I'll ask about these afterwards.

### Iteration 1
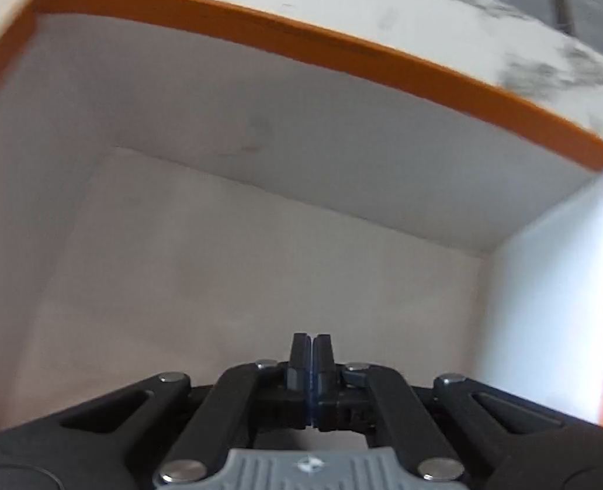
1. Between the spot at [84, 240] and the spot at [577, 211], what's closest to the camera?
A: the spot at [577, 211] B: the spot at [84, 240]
A
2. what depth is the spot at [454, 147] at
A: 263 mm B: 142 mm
B

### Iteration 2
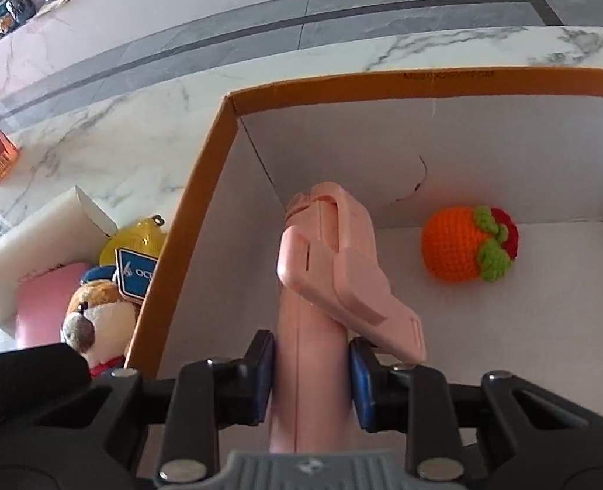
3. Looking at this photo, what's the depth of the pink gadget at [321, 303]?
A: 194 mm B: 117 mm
B
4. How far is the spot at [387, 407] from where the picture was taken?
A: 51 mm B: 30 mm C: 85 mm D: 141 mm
C
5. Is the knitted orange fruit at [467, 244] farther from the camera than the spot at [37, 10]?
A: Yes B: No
B
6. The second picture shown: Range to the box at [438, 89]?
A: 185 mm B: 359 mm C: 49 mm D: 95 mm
A
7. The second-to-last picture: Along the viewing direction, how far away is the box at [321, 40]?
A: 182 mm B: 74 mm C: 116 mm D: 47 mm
C
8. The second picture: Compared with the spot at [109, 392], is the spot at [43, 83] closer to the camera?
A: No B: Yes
A
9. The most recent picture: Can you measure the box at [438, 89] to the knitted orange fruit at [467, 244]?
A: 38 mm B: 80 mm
B
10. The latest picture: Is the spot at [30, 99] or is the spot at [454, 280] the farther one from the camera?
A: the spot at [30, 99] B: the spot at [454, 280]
A
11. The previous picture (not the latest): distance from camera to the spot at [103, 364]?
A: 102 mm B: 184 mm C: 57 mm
B
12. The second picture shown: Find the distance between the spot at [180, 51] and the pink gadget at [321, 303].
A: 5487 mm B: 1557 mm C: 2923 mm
B
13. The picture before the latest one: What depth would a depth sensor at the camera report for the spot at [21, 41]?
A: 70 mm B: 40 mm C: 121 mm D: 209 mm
C
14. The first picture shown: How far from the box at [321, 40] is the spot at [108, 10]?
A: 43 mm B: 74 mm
B
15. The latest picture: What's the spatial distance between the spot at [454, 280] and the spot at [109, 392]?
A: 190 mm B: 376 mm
A
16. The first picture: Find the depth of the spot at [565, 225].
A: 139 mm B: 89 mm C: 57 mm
A
